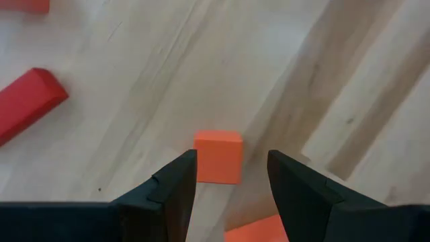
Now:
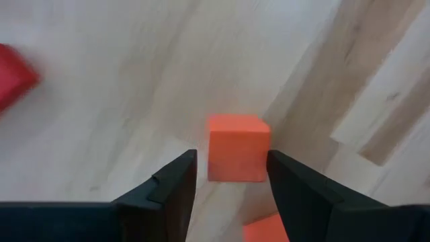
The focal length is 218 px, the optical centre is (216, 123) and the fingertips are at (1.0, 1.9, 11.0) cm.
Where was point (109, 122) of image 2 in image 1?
[116, 133]
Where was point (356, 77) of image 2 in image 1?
[319, 104]
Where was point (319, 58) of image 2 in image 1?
[288, 87]
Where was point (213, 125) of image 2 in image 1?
[200, 135]
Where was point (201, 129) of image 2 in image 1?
[189, 141]
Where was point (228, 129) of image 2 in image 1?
[211, 138]
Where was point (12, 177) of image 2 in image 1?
[30, 177]
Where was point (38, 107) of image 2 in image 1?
[62, 119]
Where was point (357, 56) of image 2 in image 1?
[318, 87]
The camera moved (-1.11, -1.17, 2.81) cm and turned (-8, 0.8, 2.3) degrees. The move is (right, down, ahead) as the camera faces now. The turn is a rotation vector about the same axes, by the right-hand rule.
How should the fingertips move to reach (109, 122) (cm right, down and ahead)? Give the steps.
In image 1: (116, 133)
Lens distortion: small
With the camera's turn undone = (116, 133) rotated by (8, -0.8, -2.3) degrees = (112, 107)
Parallax in y = 107 − 122 = -15 px
Pixels from centre = 107 − 123 = -16 px
Depth = (focal length × move down − pixels from centre × move ahead) ÷ parallax = (218 × (-1.17) − (-16) × 2.81) ÷ (-15) = (-255.06 − (-44.96)) ÷ (-15) = -210.1 ÷ (-15) = 14.0 cm
Right of the camera = (x − centre x) × depth ÷ focal length = (109 − 216) × 14.0 ÷ 218 = -6.9 cm
Down from the camera = (y − centre y) × depth ÷ focal length = (122 − 123) × 14.0 ÷ 218 = -0.1 cm
From the fingertips = (right, down, depth) − fingertips = (-6.9, -0.1, 14.0) − (1.0, 1.9, 11.0) = (-7.9, -2.0, 3.0) cm
Would the fingertips close on that exact spot? no
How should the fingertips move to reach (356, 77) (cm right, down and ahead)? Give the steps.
In image 1: (319, 104)
Lens distortion: small
With the camera's turn undone = (319, 104) rotated by (8, -0.8, -2.3) degrees = (316, 69)
Parallax in x = 316 − 356 = -40 px
Pixels from centre = 316 − 216 = 100 px
Depth = (focal length × move right − pixels from centre × move ahead) ÷ parallax = (218 × (-1.11) − 100 × 2.81) ÷ (-40) = (-241.98 − 281) ÷ (-40) = -522.98 ÷ (-40) = 13.1 cm
Right of the camera = (x − centre x) × depth ÷ focal length = (356 − 216) × 13.1 ÷ 218 = 8.4 cm
Down from the camera = (y − centre y) × depth ÷ focal length = (77 − 123) × 13.1 ÷ 218 = -2.8 cm
From the fingertips = (right, down, depth) − fingertips = (8.4, -2.8, 13.1) − (1.0, 1.9, 11.0) = (7.4, -4.7, 2.1) cm
Would the fingertips close on that exact spot? no
